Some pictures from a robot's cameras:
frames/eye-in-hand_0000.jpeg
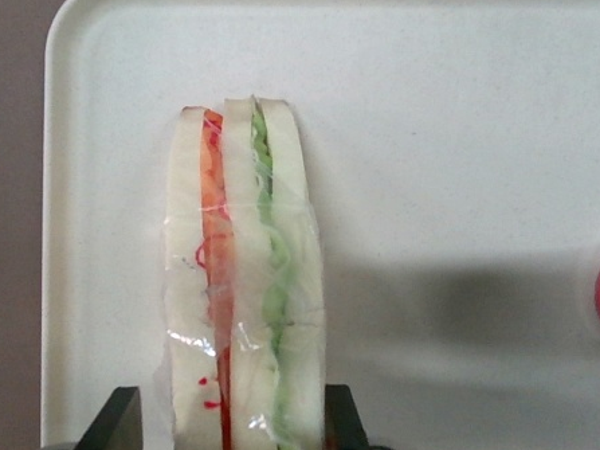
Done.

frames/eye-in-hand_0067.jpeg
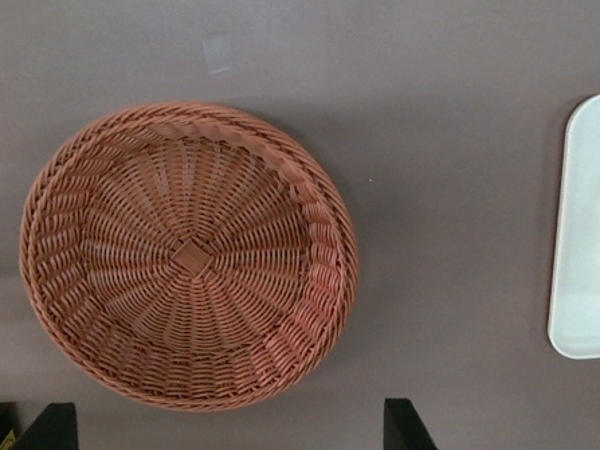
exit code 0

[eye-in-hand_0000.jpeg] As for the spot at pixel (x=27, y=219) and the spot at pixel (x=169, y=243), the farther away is the spot at pixel (x=27, y=219).
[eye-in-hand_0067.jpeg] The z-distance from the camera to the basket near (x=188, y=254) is 49.3 centimetres.
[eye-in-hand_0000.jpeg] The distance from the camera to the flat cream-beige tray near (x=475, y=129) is 21.0 centimetres.
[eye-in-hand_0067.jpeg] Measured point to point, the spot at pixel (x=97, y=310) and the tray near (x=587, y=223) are 47.8 centimetres apart.
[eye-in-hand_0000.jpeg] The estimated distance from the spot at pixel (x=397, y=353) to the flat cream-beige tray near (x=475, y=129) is 9.6 centimetres.
